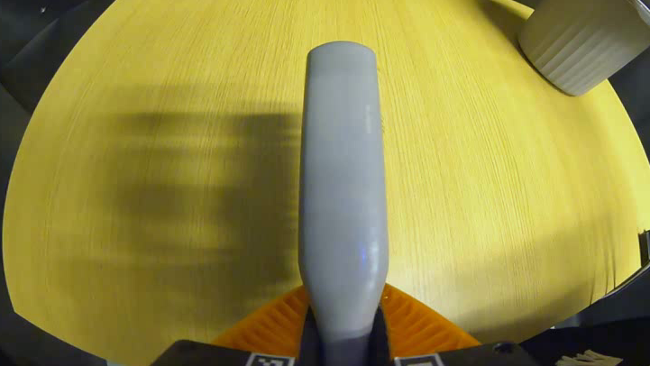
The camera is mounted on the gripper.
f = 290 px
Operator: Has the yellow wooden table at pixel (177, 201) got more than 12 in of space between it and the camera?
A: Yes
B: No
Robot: B
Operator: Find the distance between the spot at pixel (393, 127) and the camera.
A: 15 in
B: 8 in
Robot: B
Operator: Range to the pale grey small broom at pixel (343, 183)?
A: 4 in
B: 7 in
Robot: A
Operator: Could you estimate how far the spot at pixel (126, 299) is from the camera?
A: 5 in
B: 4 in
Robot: A
